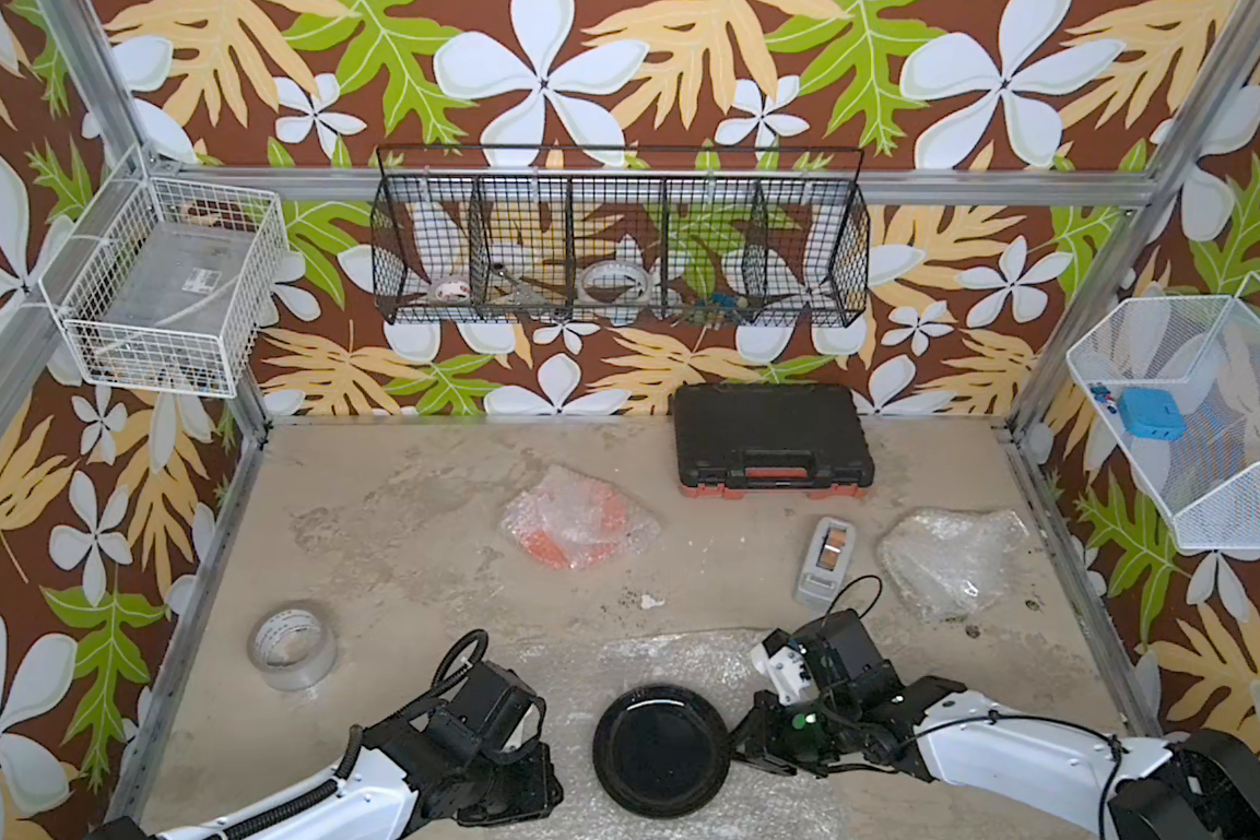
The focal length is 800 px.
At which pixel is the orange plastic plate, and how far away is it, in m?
(577, 527), 1.038 m
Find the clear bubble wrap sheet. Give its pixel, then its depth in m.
(567, 518), 1.053 m
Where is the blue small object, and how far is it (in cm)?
(1147, 412), 87.2 cm
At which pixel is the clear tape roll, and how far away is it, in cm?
(293, 649), 98.3 cm
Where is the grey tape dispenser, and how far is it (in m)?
(826, 563), 1.020 m
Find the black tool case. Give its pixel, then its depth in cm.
(732, 438), 117.6 cm
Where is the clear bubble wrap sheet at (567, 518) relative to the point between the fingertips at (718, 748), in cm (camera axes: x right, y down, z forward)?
-17.1, -24.7, 18.3
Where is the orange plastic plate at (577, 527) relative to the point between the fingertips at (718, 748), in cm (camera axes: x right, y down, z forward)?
-15.8, -23.6, 16.8
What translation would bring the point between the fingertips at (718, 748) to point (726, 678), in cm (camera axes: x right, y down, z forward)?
2.0, -5.9, 7.6
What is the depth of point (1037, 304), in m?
1.099
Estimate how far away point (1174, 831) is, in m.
0.445
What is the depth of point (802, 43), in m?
0.838
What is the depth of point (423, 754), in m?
0.633
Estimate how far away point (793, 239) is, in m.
0.985
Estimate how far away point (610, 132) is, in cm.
91.3
